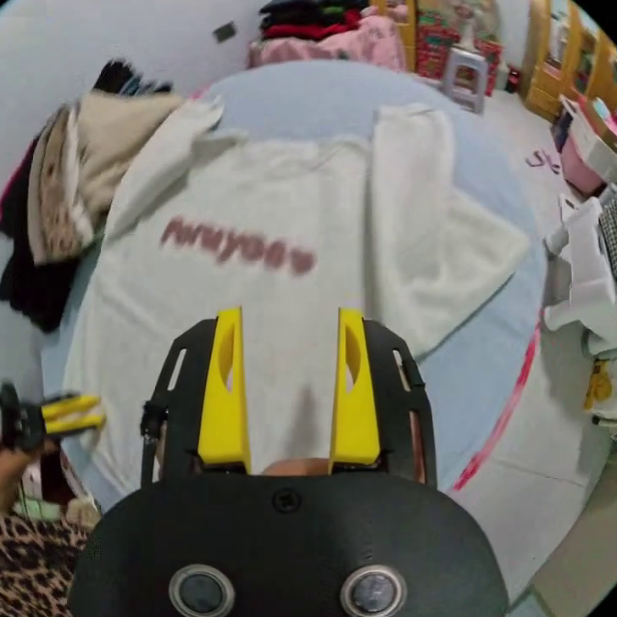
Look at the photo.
### please estimate depth for the spot at pixel (382, 269)
roughly 37.3 centimetres

### The spot at pixel (125, 203) — depth?
roughly 50.8 centimetres

### Report the depth value at the spot at pixel (127, 175).
roughly 53.0 centimetres

